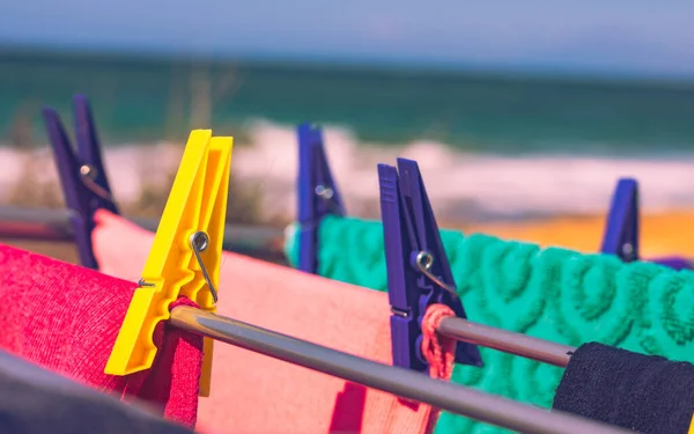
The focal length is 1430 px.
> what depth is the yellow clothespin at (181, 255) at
Around 43.6cm
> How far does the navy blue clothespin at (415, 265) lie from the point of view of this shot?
Around 46.3cm
